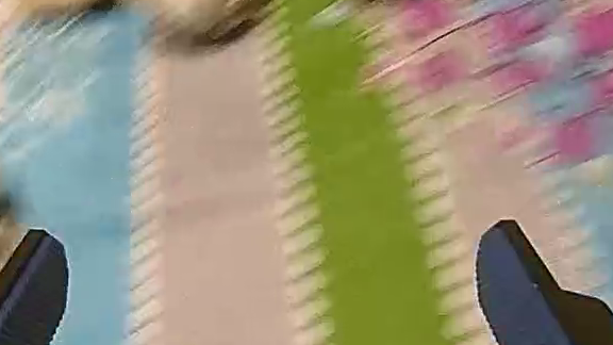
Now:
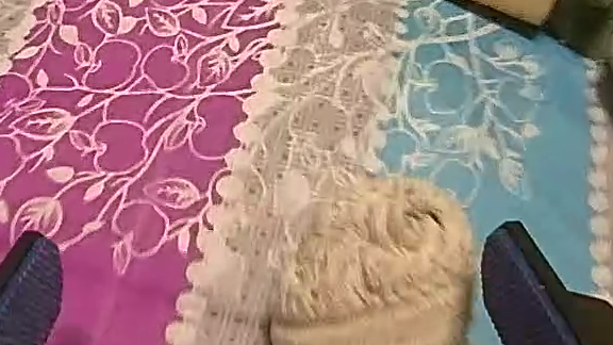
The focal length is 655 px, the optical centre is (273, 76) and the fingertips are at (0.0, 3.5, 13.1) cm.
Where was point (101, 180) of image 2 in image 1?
out of view
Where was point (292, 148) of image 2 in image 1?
out of view
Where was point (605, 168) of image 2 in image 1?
[150, 82]
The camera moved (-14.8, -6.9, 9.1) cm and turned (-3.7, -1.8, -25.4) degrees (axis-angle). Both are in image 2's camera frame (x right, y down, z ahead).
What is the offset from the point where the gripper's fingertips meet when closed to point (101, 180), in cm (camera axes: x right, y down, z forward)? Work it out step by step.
Same point in image 1: out of view, so can't triangulate
Estimated depth ~ 17.2 cm
Right of the camera ~ -4.7 cm
Down from the camera ~ 2.8 cm
From the fingertips = (right, down, depth) - fingertips = (-4.7, 2.8, 17.2) - (0.0, 3.5, 13.1) = (-4.7, -0.7, 4.1) cm
Between the fingers? no
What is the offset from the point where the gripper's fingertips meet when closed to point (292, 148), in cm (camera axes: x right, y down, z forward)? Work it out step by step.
Same point in image 1: out of view, so can't triangulate
Estimated depth ~ 18.7 cm
Right of the camera = (x - centre x) * depth / focal length = (292 - 273) * 18.7 / 655 = 0.5 cm
Down from the camera = (y - centre y) * depth / focal length = (148 - 76) * 18.7 / 655 = 2.1 cm
From the fingertips = (right, down, depth) - fingertips = (0.5, 2.1, 18.7) - (0.0, 3.5, 13.1) = (0.5, -1.4, 5.6) cm
Between the fingers? no
